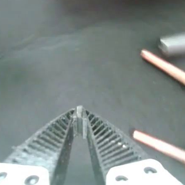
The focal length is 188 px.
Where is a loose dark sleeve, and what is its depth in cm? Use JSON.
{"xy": [181, 42], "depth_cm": 18.5}
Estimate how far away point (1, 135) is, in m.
0.23
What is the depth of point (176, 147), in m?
0.21
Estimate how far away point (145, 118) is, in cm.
20.7
